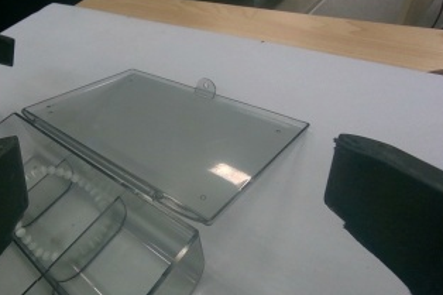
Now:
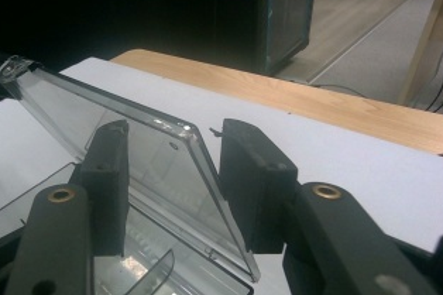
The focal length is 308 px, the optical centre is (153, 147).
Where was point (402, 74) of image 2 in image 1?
[400, 3]
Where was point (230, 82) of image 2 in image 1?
[202, 16]
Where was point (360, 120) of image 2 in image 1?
[342, 43]
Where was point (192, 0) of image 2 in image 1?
out of view
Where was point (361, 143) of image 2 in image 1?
[340, 66]
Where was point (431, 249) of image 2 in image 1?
hidden
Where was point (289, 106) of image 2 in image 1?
[266, 35]
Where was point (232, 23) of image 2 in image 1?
out of view
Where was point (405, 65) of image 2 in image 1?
out of view
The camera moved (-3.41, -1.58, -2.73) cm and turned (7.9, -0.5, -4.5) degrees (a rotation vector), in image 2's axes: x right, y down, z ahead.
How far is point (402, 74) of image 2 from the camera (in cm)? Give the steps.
Same point in image 1: (400, 3)
Lens distortion: small
Without the rotation = (400, 3) rotated by (-7.9, 0.5, 4.5) degrees = (401, 70)
Parallax in y = 70 − 74 = -4 px, too small to triangulate
Depth by eye ≈ 156.5 cm
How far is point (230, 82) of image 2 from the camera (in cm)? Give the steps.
Same point in image 1: (202, 16)
Lens distortion: small
Without the rotation = (202, 16) rotated by (-7.9, 0.5, 4.5) degrees = (211, 68)
Parallax in x = 211 − 230 = -19 px
Pixels from centre = 211 − 153 = 58 px
Depth = (focal length × move right − pixels from centre × move ahead) / parallax = (308 × (-3.41) − 58 × (-2.73)) / (-19) = (-1050.28 − (-158.34)) / (-19) = -891.94 / (-19) = 46.9 cm
